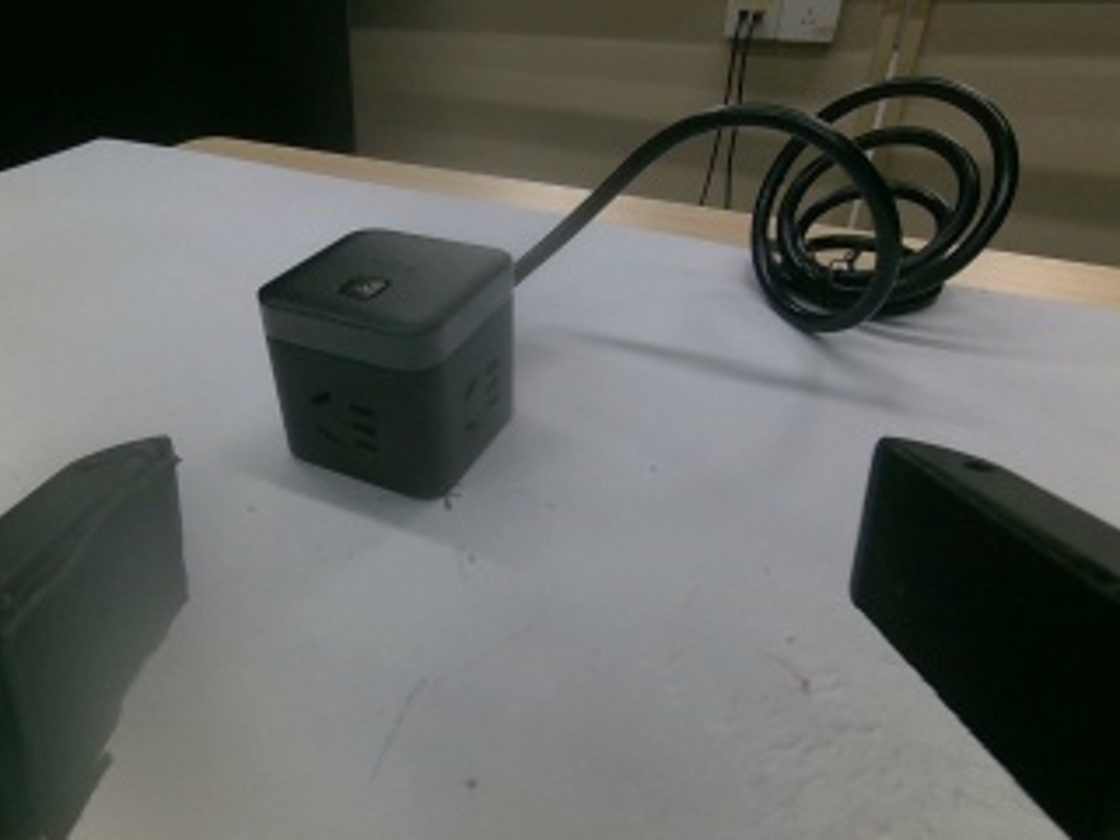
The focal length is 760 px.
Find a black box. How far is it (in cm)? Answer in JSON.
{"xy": [386, 313], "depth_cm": 20.0}
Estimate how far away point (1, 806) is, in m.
0.062
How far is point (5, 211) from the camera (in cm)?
46.0
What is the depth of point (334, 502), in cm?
22.6
